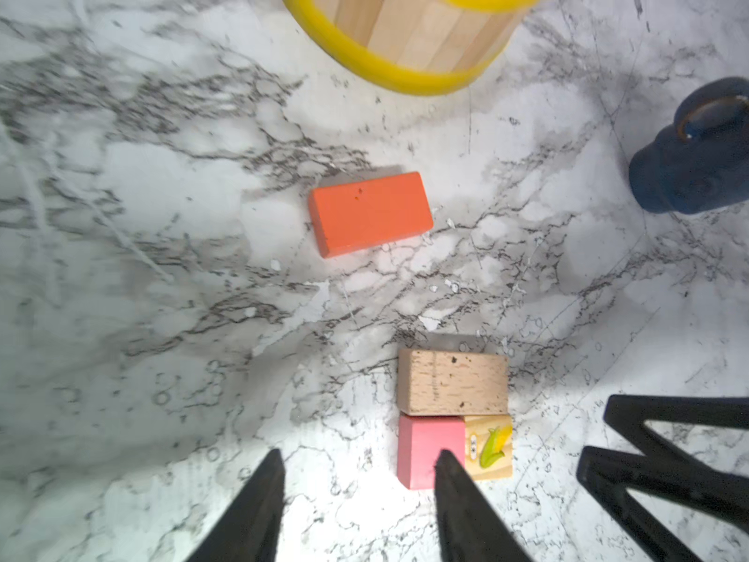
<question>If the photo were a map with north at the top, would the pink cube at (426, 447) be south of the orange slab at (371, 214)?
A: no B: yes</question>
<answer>B: yes</answer>
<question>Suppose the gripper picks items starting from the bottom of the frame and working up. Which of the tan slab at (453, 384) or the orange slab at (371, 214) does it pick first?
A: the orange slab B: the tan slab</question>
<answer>B: the tan slab</answer>
